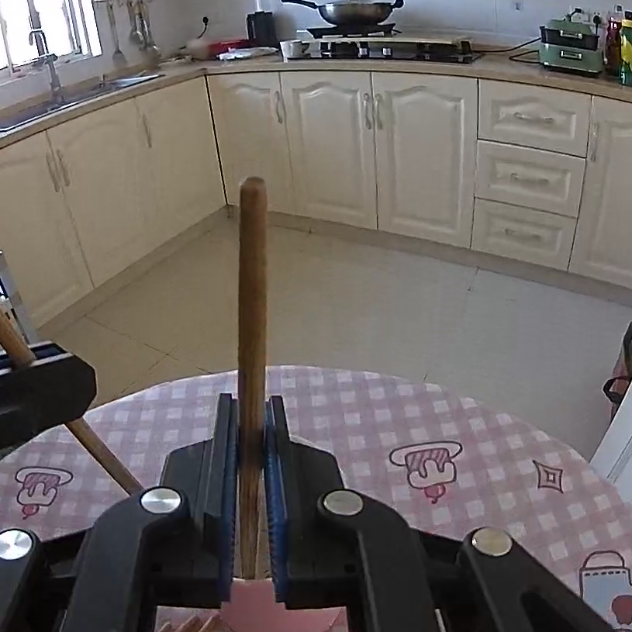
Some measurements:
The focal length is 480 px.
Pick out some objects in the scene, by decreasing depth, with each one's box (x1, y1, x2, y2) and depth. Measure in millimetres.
- white door: [208, 73, 295, 213], 2013 mm
- white door: [134, 78, 225, 243], 1978 mm
- white door: [281, 72, 377, 229], 1817 mm
- white door: [47, 101, 159, 285], 1720 mm
- white door: [372, 73, 478, 247], 1602 mm
- white kitchen cabinet: [478, 81, 592, 157], 1258 mm
- green kitchen appliance: [538, 18, 604, 77], 1195 mm

